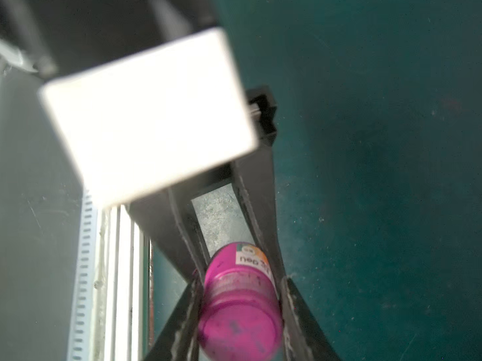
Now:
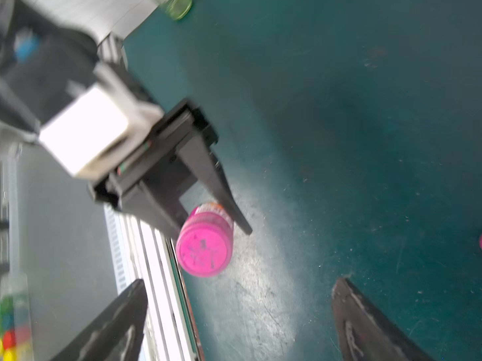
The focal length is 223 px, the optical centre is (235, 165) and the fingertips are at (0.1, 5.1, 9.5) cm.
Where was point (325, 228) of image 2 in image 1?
[329, 283]
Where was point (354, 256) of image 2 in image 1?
[354, 327]
